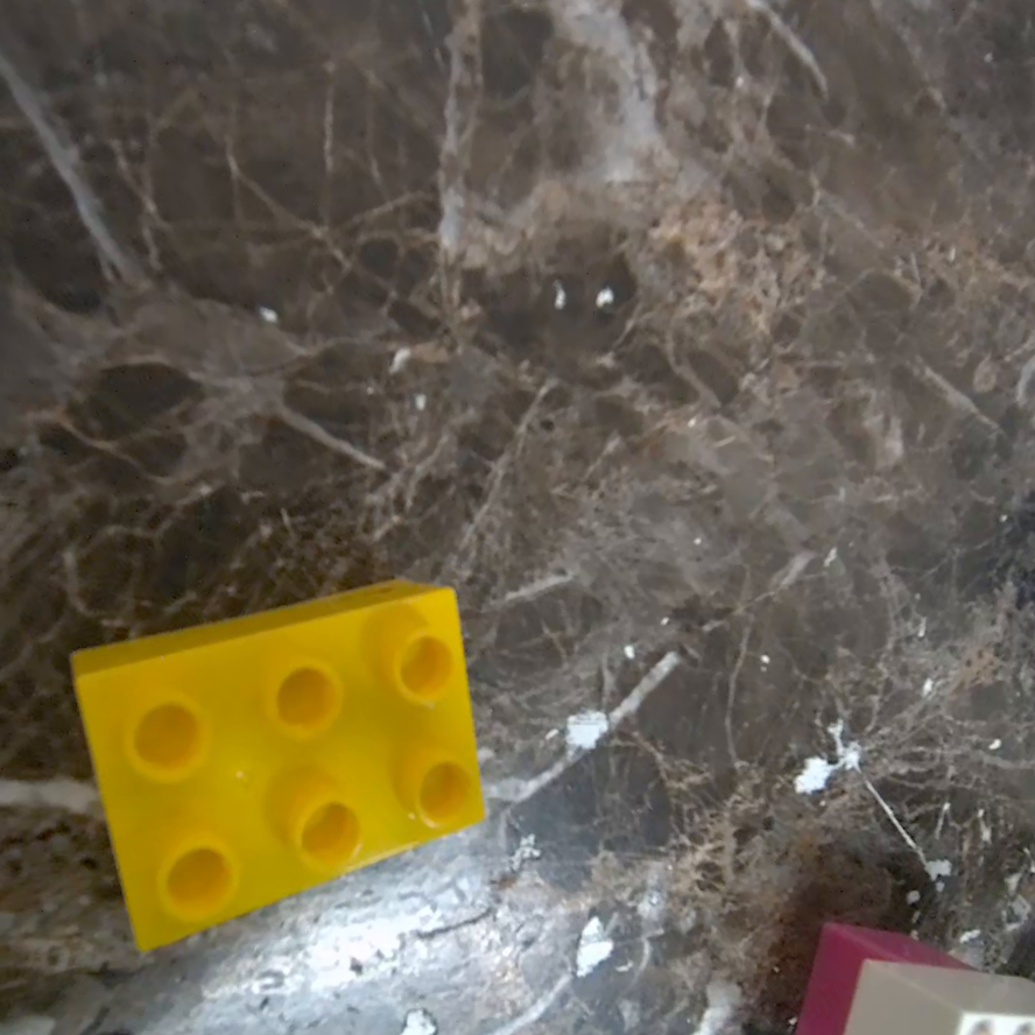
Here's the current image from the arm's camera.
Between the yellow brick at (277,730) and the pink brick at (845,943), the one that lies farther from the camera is the pink brick.
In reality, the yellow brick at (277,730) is 3.2 cm wide.
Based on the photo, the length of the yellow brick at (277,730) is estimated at 4.7 cm.
